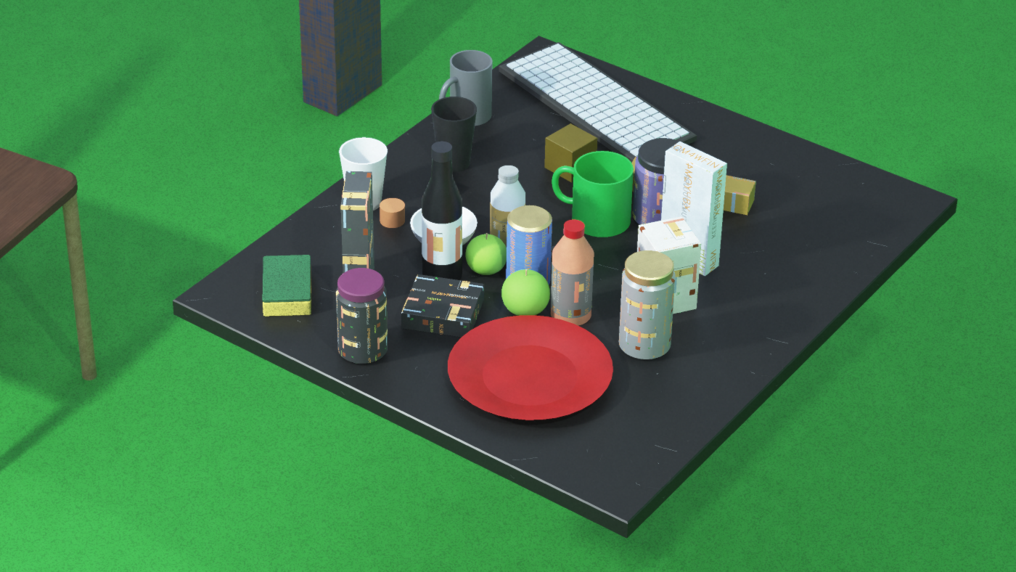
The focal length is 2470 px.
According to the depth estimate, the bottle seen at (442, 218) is 3.63 m from the camera.
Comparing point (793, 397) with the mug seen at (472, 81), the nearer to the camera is the mug seen at (472, 81).
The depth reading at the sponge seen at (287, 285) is 3.65 m.
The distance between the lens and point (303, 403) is 4.70 m.
